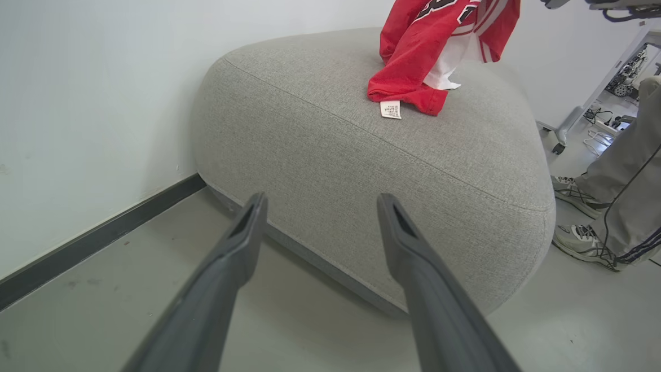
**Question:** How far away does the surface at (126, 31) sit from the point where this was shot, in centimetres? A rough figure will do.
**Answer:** 31 cm

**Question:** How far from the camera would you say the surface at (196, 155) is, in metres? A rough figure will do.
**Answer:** 0.46 m

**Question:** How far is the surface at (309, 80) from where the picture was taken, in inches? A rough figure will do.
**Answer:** 14 in

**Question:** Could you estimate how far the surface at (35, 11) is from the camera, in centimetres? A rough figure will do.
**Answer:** 23 cm

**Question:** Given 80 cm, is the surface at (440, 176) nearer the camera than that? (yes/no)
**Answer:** yes

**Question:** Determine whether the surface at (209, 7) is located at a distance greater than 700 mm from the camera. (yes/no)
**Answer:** no

